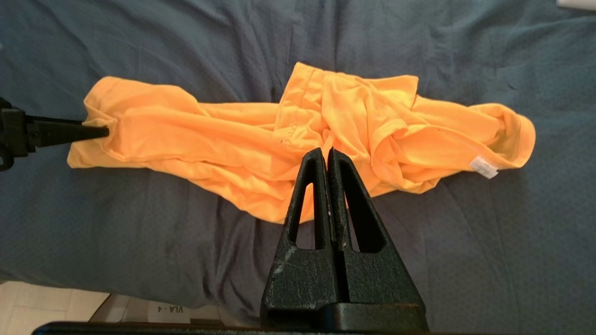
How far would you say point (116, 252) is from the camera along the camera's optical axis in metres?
0.395

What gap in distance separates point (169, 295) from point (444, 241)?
350 mm

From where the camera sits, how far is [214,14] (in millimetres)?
472

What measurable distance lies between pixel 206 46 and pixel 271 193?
0.860 ft

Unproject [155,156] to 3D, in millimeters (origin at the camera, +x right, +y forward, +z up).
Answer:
(-193, 402, 18)

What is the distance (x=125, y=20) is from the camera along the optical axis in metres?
0.497

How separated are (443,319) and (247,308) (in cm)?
22.8

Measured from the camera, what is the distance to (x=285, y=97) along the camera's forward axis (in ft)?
1.278

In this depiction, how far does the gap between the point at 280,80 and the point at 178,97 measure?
5.74 inches

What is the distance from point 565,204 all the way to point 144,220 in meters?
0.508

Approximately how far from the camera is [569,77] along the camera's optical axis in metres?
0.377

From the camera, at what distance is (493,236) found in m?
0.334

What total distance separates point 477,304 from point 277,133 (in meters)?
0.292

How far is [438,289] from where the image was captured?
32.9 cm

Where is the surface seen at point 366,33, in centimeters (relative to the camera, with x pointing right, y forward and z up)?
(9.8, 43.6, 19.9)

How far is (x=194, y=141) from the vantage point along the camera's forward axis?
395 millimetres

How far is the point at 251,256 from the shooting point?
0.370m

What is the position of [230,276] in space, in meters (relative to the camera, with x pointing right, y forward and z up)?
(-0.086, 0.377, -0.134)
